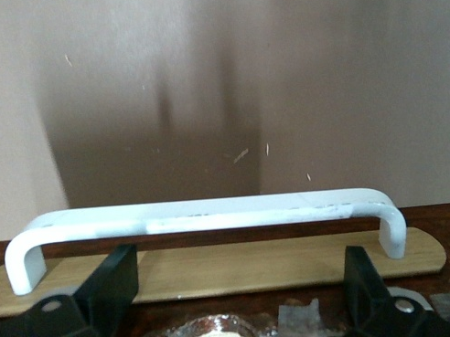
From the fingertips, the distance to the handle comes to 33mm.
